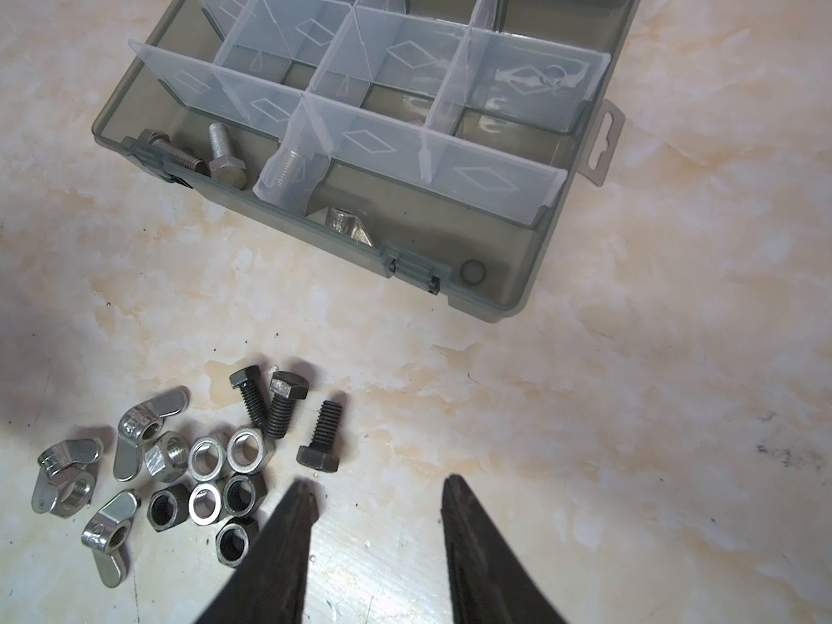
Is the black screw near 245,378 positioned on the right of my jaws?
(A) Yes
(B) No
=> (B) No
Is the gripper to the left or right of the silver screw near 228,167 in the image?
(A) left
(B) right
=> (B) right
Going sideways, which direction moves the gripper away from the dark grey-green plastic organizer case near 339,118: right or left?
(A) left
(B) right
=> (B) right
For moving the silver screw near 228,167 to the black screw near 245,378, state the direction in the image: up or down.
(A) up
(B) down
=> (B) down
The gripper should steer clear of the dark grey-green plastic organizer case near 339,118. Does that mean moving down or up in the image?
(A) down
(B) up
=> (A) down
